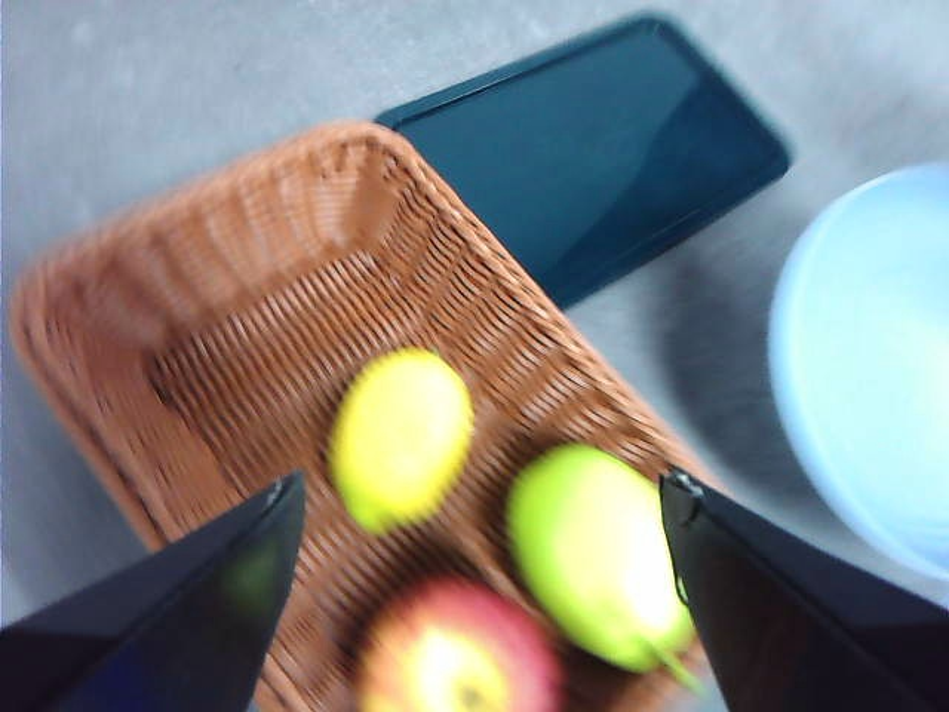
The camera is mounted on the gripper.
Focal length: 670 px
Seen from the reverse side of a transparent slide of this photo, which side of the lemon is the yellow-green fruit @ x=601, y=556 on: left or right? left
Suppose the picture is drawn on a screen starting at its bottom row. Which shows up first, the lemon or the yellow-green fruit @ x=601, y=556? the yellow-green fruit
Seen from the camera, to align the gripper with the yellow-green fruit @ x=601, y=556, should I move the yellow-green fruit @ x=601, y=556 right or left? left
